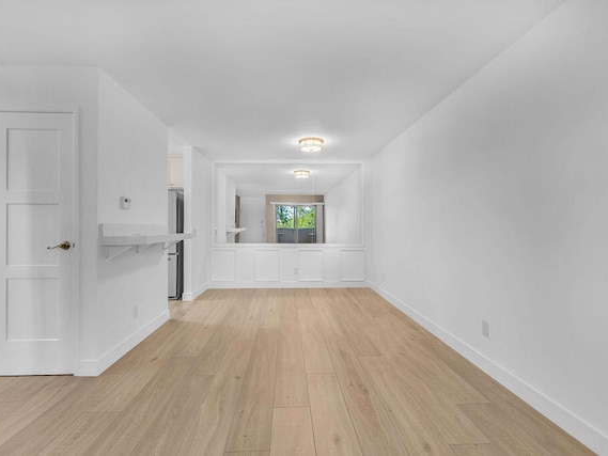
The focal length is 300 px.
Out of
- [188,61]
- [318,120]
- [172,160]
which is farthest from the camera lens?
[172,160]

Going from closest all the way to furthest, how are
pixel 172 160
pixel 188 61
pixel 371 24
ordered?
pixel 371 24 < pixel 188 61 < pixel 172 160

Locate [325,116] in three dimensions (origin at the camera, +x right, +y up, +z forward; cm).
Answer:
(24, 127, 340)

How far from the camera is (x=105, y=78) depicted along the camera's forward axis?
243cm

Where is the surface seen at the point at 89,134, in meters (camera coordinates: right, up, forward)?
(-1.72, 0.75, 2.32)

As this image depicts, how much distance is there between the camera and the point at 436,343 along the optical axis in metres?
2.98

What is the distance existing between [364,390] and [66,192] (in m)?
2.72

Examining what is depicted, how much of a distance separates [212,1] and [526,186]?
2264 millimetres

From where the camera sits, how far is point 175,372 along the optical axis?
2.33m

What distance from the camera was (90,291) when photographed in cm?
230

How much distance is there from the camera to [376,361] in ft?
8.38

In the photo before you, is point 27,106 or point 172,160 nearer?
point 27,106

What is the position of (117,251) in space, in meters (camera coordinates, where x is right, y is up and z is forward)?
(-1.61, -0.20, 2.51)

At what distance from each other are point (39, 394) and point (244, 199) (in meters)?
4.28

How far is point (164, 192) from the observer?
11.7 feet

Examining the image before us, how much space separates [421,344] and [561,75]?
2362 mm

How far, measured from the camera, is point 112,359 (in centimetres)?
247

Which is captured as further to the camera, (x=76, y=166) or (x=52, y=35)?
(x=76, y=166)

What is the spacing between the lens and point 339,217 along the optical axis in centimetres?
579

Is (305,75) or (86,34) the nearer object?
(86,34)

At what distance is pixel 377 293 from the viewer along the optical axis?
5122mm

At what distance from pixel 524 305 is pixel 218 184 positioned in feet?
16.2

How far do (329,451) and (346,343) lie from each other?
1475 mm
